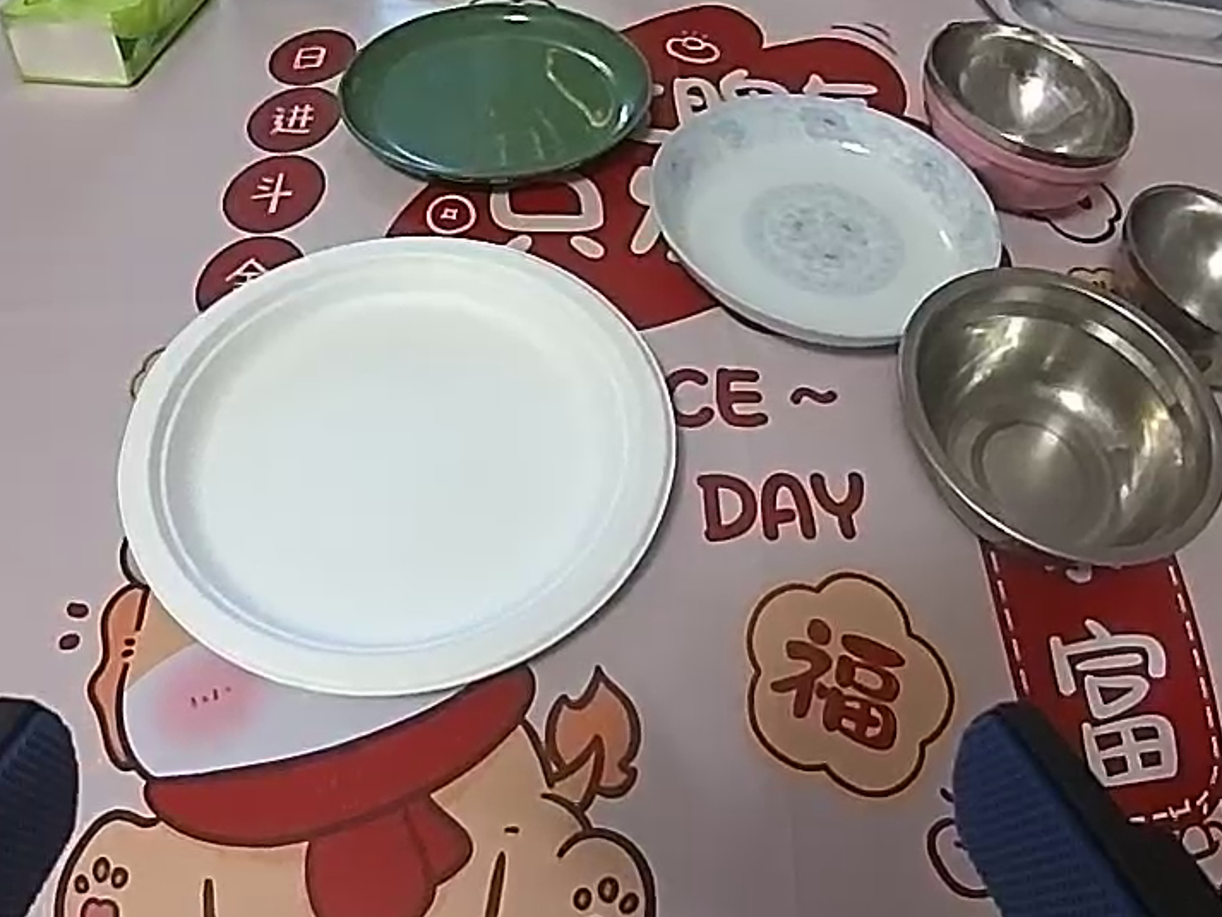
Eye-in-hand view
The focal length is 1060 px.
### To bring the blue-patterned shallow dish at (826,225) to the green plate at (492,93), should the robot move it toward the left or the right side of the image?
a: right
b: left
b

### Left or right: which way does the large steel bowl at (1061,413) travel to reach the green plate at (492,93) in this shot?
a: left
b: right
a

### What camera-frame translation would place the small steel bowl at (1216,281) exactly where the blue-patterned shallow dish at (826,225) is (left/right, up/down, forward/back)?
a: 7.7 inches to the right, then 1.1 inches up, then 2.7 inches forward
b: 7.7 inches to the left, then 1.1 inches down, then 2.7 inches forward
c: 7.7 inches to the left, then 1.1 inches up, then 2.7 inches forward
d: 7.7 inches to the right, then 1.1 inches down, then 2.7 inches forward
c

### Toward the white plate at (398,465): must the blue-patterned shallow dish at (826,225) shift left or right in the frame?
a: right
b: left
b

